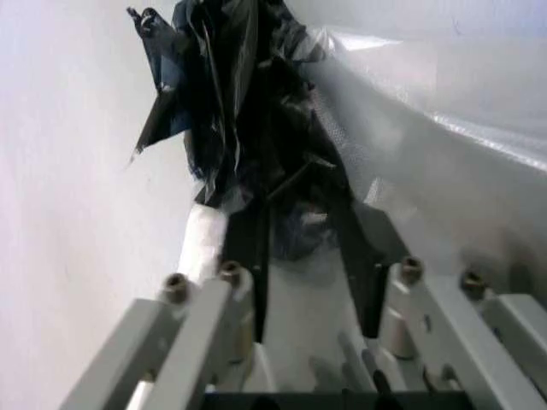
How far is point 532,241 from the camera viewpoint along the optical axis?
86 millimetres

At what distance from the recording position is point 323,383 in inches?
5.48

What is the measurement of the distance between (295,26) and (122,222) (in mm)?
205

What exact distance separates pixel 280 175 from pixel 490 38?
9.4 centimetres

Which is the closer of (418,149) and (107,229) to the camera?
(418,149)

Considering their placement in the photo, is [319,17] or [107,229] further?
[107,229]

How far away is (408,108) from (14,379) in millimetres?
676

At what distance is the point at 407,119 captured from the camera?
10.3 centimetres

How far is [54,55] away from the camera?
0.262m

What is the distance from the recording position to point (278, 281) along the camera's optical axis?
5.69 inches

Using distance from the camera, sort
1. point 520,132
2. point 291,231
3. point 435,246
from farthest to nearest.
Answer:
point 291,231, point 435,246, point 520,132

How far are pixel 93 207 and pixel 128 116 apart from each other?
9.3 cm

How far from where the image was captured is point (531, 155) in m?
0.079

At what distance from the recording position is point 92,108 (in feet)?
0.807

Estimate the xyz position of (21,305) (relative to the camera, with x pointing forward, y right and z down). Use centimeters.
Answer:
(40.7, -36.9, 10.9)

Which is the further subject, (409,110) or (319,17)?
(319,17)

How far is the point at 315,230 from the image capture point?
127 mm

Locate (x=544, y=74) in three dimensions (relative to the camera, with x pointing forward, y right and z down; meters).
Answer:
(0.103, 0.103, -0.037)

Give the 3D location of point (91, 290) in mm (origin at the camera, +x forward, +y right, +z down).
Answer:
(298, -195, 68)

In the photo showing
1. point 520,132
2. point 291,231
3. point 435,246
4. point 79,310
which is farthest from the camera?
point 79,310

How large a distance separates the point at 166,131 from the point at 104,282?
21.7cm

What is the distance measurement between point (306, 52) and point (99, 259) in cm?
26.3

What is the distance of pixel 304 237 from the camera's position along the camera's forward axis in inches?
5.10
